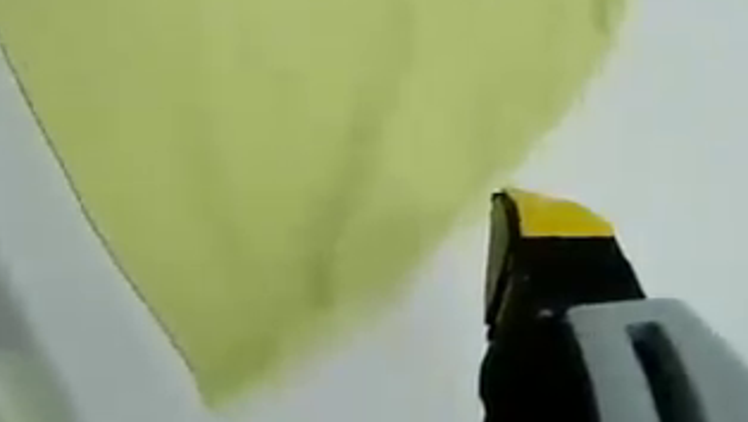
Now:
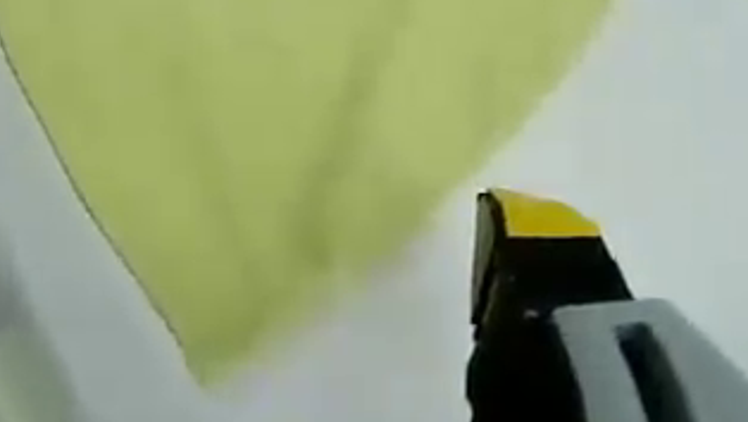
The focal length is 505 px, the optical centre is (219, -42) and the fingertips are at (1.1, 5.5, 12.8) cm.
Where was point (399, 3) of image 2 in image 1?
[404, 44]
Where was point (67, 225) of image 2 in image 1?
[78, 251]
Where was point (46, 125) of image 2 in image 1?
[61, 156]
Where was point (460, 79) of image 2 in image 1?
[465, 118]
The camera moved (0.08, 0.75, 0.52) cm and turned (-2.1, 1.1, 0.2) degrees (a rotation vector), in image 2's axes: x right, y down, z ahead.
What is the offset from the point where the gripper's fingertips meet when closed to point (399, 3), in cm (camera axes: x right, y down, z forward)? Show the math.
In image 1: (404, 44)
Lens distortion: too large to triangulate
Estimated depth ≈ 16.4 cm
Right of the camera ≈ 6.1 cm
Down from the camera ≈ 1.5 cm
From the fingertips = (right, down, depth) − fingertips = (6.1, 1.5, 16.4) − (1.1, 5.5, 12.8) = (5.0, -4.0, 3.6) cm
Between the fingers? no
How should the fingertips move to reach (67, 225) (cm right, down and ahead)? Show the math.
In image 1: (78, 251)
Lens distortion: too large to triangulate
Estimated depth ≈ 13.5 cm
Right of the camera ≈ -4.7 cm
Down from the camera ≈ 8.2 cm
From the fingertips = (right, down, depth) − fingertips = (-4.7, 8.2, 13.5) − (1.1, 5.5, 12.8) = (-5.8, 2.7, 0.7) cm
Between the fingers? no
